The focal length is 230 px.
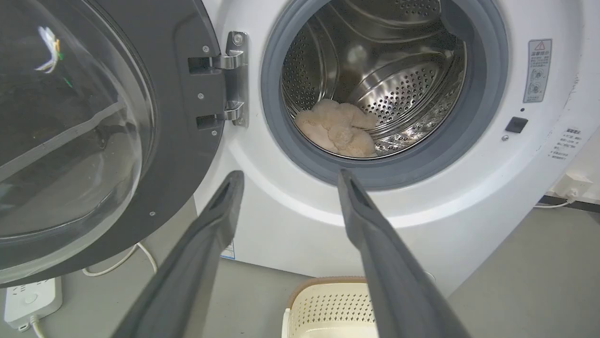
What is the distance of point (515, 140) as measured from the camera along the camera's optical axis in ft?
1.092

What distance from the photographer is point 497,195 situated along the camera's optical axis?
0.368 m

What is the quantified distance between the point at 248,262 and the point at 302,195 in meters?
0.271

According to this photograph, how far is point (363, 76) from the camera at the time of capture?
2.125 ft

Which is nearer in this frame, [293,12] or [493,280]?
[293,12]

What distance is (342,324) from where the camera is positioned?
518 mm

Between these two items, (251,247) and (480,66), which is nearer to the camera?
(480,66)

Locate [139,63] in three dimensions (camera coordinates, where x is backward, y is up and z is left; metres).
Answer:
(-0.237, 0.113, 0.172)

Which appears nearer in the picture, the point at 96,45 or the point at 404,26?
the point at 96,45

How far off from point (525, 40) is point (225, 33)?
38.0 centimetres

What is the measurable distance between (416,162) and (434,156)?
1.20 inches

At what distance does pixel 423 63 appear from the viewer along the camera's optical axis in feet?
2.073

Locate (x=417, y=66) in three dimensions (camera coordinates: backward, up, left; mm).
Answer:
(-637, 287, -327)

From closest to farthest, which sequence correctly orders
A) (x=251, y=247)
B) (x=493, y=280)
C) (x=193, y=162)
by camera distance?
(x=193, y=162) < (x=251, y=247) < (x=493, y=280)

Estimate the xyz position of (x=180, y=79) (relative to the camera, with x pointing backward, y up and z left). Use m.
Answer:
(-0.268, 0.106, 0.142)

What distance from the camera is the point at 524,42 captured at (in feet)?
0.871

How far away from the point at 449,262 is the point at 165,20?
614 millimetres

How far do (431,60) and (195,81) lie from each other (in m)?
0.630

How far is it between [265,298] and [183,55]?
533 millimetres

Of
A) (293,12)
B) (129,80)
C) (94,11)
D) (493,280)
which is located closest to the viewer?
(94,11)

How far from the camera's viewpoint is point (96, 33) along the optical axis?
201 mm

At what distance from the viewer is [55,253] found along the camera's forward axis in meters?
0.223

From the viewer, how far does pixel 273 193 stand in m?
0.448
